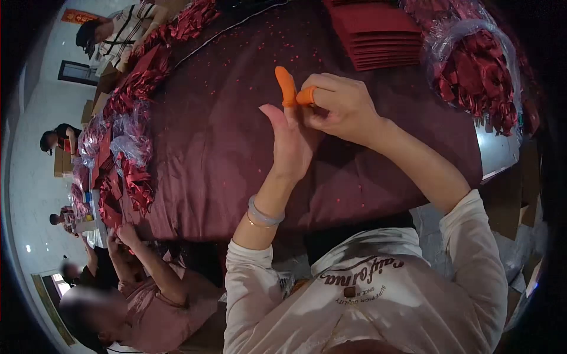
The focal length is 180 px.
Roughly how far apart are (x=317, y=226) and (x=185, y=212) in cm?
33.4

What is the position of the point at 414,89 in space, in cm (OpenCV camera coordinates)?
(25.6, -17.0, 23.5)

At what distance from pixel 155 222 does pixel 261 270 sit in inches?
17.22

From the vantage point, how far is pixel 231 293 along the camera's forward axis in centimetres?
26.0

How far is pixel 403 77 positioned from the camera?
243 millimetres

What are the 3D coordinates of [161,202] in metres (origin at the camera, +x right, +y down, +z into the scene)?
(-0.362, 0.068, 0.474)

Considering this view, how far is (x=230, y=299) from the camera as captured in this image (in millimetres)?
251

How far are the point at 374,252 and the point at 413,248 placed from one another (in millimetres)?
106

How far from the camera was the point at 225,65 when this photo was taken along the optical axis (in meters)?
0.371

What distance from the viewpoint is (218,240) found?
0.408 metres

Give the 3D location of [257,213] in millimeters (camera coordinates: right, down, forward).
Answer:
(-33, 54, 287)

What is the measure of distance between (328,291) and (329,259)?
0.237m

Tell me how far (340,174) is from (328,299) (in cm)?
20.5

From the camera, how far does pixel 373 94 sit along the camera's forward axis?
264 mm

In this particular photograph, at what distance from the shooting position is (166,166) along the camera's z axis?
0.463 m

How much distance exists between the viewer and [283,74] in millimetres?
203

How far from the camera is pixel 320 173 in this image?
299 millimetres
